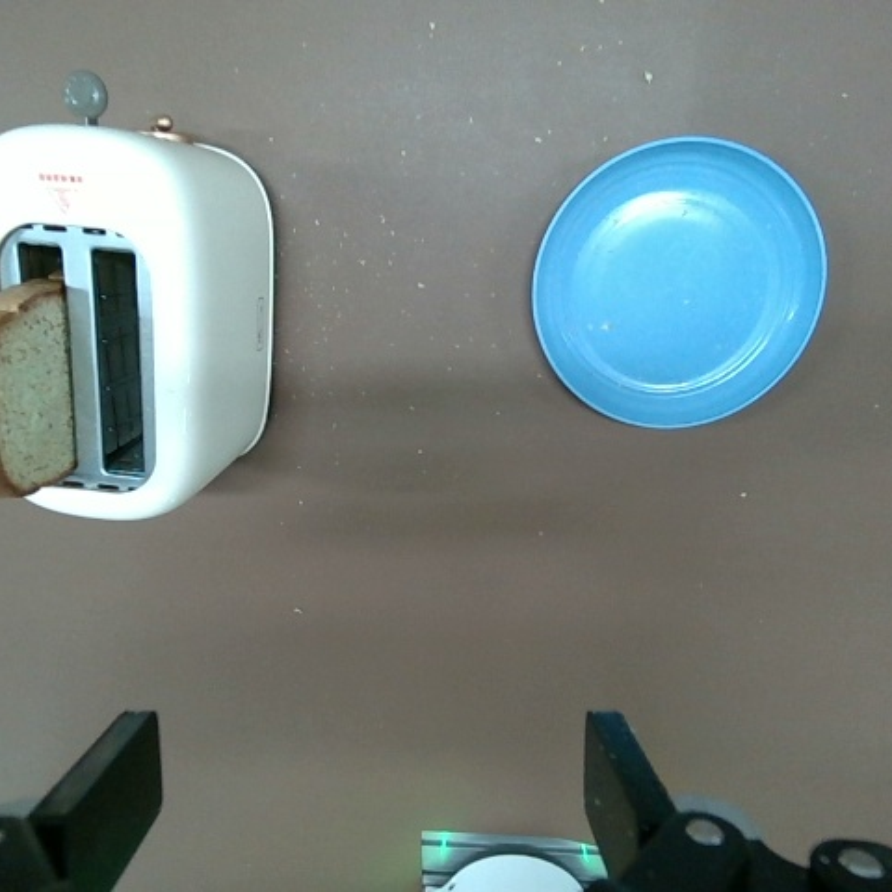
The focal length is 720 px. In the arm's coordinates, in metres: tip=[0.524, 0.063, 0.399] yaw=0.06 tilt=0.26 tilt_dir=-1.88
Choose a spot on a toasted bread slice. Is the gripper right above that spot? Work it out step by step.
Toasted bread slice: pixel (8, 352)
Spot straight below the gripper: (457, 359)
Error right in the image ~ -0.208 m
Error up in the image ~ 0.050 m
Image right, in the arm's axes = (cos(yaw), sin(yaw)) = (cos(0.06), sin(0.06)) = (0.998, 0.060)
Image up, in the arm's axes = (-sin(yaw), cos(yaw)) = (-0.060, 0.998)
Move = error right * image right + error up * image up = -0.208 * (0.998, 0.060) + 0.050 * (-0.060, 0.998) = (-0.211, 0.037) m
Goal = tip + move = (0.524, 0.063) + (-0.211, 0.037) = (0.313, 0.100) m
Length of the move = sqrt((-0.211)**2 + 0.037**2) = 0.214 m
Lined up (within 0.02 m)? 0.214 >= 0.02, so no
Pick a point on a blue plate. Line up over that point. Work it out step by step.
Blue plate: pixel (681, 270)
Spot straight below the gripper: (457, 359)
Error right in the image ~ 0.159 m
Error up in the image ~ 0.065 m
Image right, in the arm's axes = (cos(yaw), sin(yaw)) = (cos(0.06), sin(0.06)) = (0.998, 0.060)
Image up, in the arm's axes = (-sin(yaw), cos(yaw)) = (-0.060, 0.998)
Move = error right * image right + error up * image up = 0.159 * (0.998, 0.060) + 0.065 * (-0.060, 0.998) = (0.155, 0.074) m
Goal = tip + move = (0.524, 0.063) + (0.155, 0.074) = (0.679, 0.137) m
Length of the move = sqrt(0.155**2 + 0.074**2) = 0.172 m
Lined up before moving (within 0.02 m)? 0.172 >= 0.02, so no
